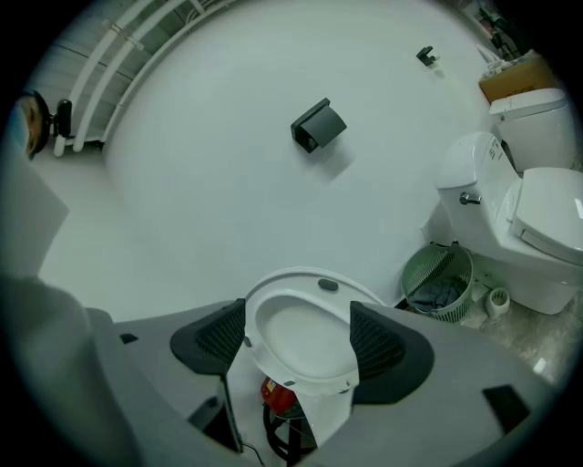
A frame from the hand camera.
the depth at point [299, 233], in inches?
Around 23.3 inches.
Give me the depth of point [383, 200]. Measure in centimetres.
About 54.2 centimetres.
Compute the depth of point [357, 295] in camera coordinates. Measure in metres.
That's 0.260 metres.
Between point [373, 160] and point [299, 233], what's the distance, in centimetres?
Straight line: 46.1 centimetres.
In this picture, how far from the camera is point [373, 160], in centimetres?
Approximately 50.7 centimetres.
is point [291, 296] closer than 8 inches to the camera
no
